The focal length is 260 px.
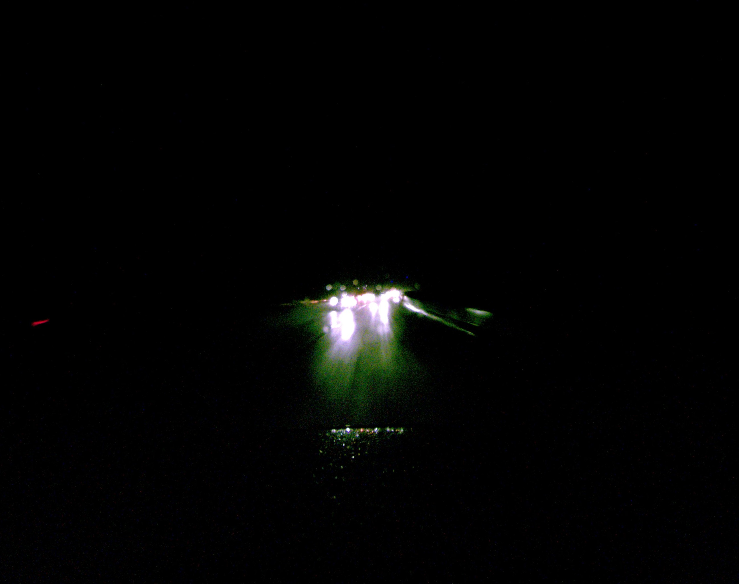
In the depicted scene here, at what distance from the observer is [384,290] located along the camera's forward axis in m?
46.2

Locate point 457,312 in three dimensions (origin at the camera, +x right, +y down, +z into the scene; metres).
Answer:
(3.59, 0.74, 10.72)

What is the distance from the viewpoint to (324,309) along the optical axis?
27.1m

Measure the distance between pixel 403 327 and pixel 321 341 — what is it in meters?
3.97

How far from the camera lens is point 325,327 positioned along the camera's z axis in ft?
42.2

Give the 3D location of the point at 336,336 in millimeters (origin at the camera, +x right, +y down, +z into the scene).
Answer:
(-1359, 1607, 10141)

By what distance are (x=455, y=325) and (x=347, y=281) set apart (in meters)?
6.51

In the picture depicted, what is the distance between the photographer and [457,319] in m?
10.6

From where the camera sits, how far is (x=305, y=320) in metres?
16.2

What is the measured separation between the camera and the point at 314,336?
1034cm

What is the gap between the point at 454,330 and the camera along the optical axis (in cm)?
1051

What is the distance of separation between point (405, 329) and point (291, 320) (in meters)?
8.77

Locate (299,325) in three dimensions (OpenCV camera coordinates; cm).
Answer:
(-394, 167, 1429)

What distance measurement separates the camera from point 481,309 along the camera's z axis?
950 centimetres

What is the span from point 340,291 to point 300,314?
711 inches

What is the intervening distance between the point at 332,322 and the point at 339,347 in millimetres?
7561

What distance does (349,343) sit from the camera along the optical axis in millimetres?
8688
